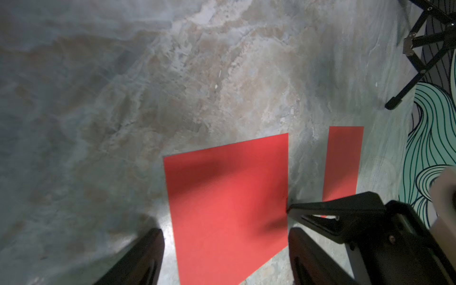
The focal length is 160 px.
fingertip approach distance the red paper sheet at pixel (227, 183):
0.037 m.
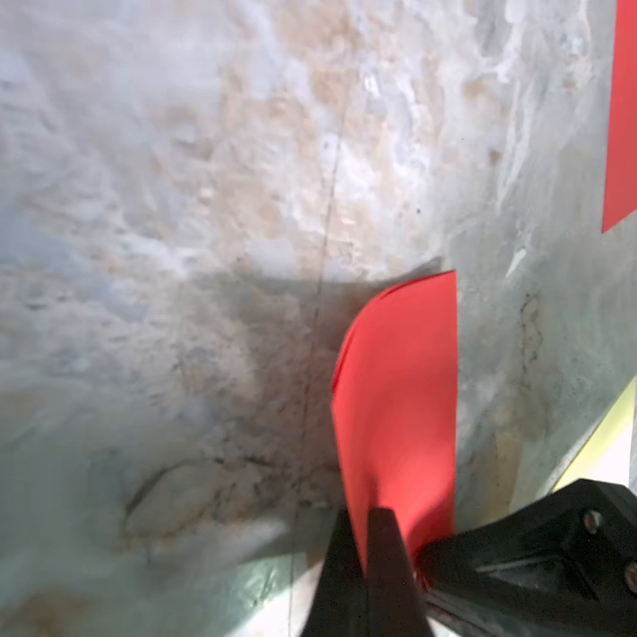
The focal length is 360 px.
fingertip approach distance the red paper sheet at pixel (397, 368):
0.017 m.
